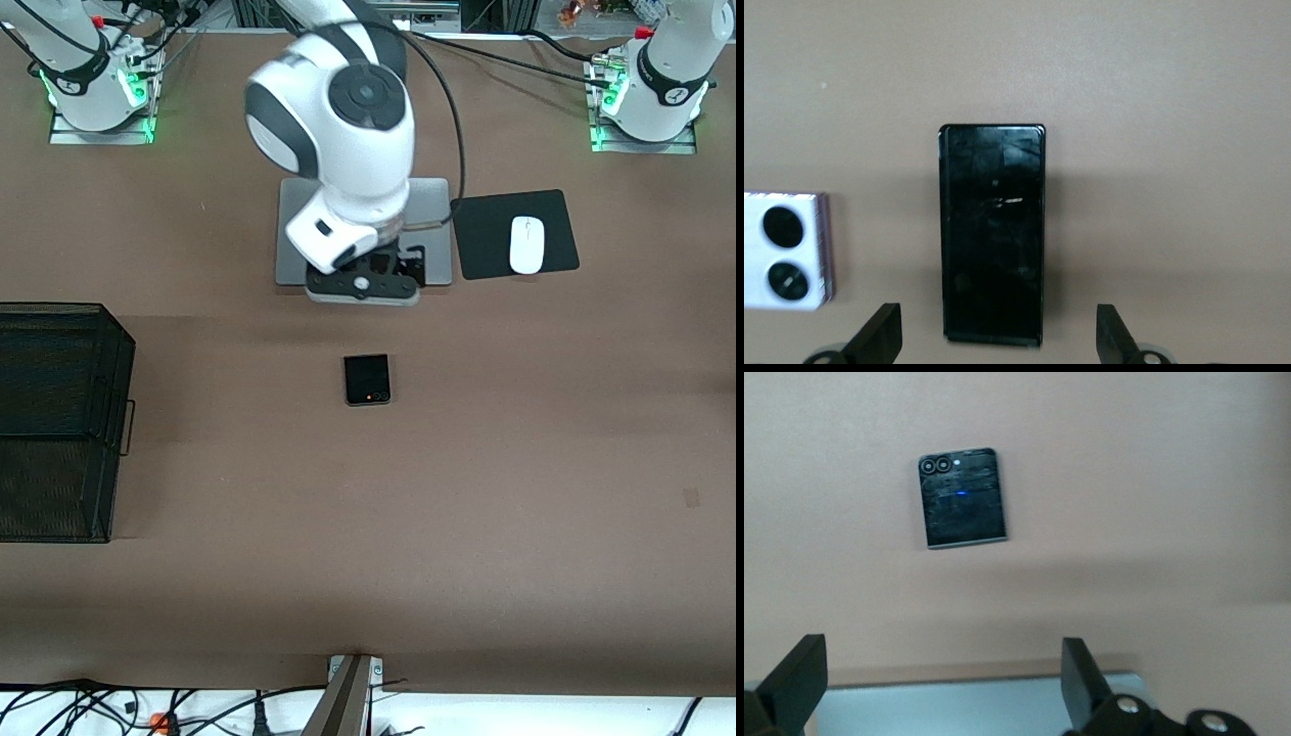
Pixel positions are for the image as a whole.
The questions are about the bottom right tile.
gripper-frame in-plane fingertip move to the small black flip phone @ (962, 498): Right by 2 mm and up by 40 mm
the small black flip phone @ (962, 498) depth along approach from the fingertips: 198 mm
